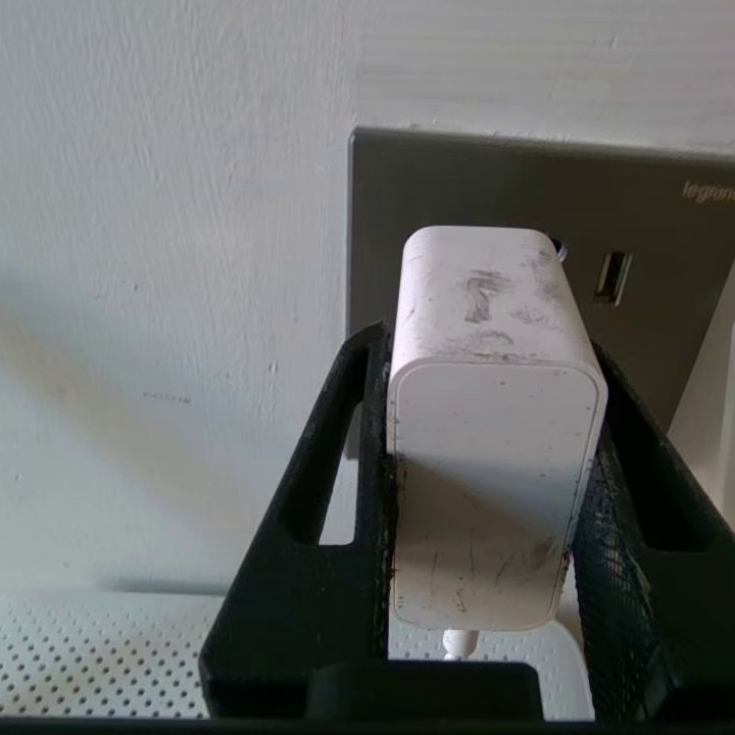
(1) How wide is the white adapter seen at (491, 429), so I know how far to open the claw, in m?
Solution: 0.031 m
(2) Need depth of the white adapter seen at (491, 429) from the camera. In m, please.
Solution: 0.096 m
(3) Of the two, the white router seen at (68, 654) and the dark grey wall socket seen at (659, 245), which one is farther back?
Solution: the white router
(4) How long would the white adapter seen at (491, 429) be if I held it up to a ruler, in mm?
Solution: 74 mm
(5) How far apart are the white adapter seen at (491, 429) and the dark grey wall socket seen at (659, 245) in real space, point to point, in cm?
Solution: 8.1 cm
